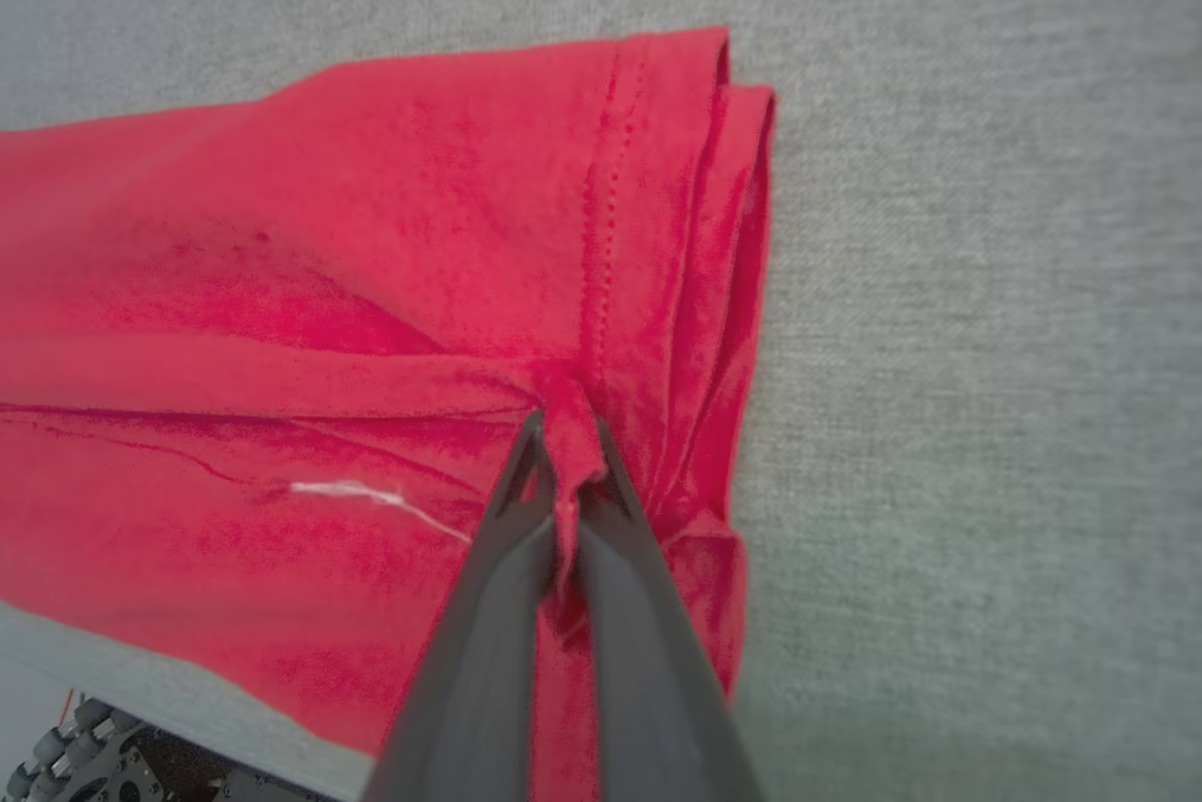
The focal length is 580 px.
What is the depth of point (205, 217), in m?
0.128
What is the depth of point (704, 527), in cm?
9.6
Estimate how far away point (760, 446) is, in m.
0.099
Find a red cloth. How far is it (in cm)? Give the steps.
Pixel: (213, 320)
Opposite edges: (259, 101), (319, 735)
Size in the image = √((319 − 259)² + (735 − 101)²) = 637 px
Real size ≈ 14.0 cm
Distance = focal length × real size ÷ size in the image = 580 × 14.0 ÷ 637 = 12.7 cm
